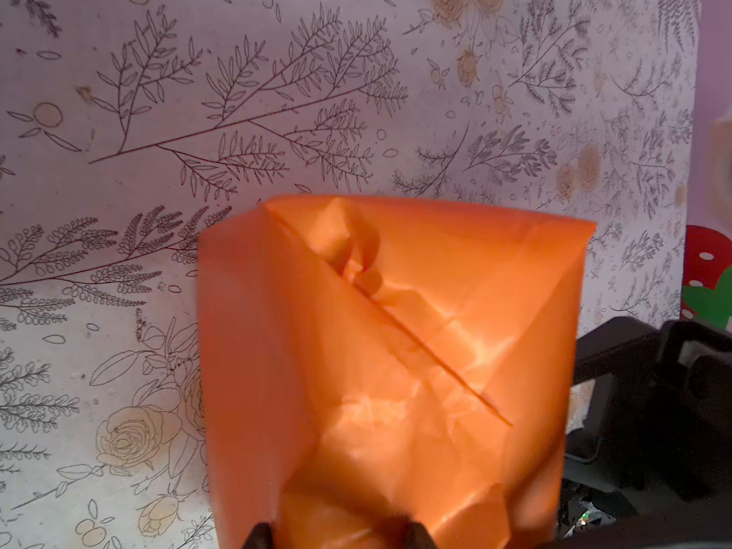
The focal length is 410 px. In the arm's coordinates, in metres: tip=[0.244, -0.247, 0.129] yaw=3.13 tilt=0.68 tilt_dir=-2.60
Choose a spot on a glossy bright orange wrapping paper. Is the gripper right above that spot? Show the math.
Glossy bright orange wrapping paper: at (387, 318)
Where the gripper would land: (342, 538)
Offset right in the image ≈ 0.002 m
Offset up in the image ≈ 0.049 m
Image right, in the arm's axes = (cos(yaw), sin(yaw)) = (cos(3.13), sin(3.13)) = (-1.000, 0.012)
Image up, in the arm's axes = (-sin(yaw), cos(yaw)) = (-0.012, -1.000)
Move = offset right * image right + offset up * image up = 0.002 * (-1.000, 0.012) + 0.049 * (-0.012, -1.000) = (-0.003, -0.049) m
New position = tip + move = (0.244, -0.247) + (-0.003, -0.049) = (0.241, -0.296) m
Distance to move = sqrt((-0.003)^2 + (-0.049)^2) = 0.049 m
Lined up (within 0.02 m)? 0.049 >= 0.02, so no
